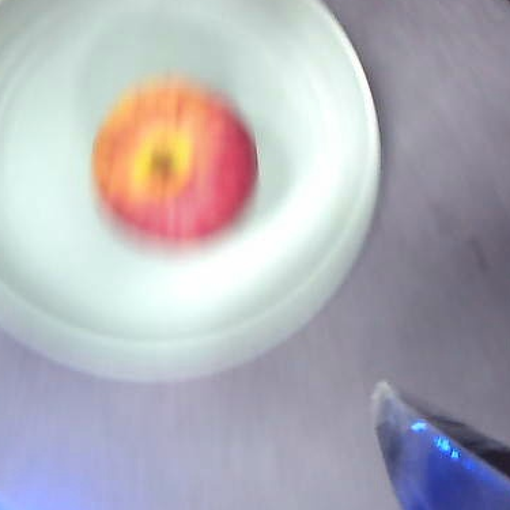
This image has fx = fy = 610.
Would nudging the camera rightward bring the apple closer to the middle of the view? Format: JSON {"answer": "no"}
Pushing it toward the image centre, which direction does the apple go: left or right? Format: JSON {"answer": "right"}
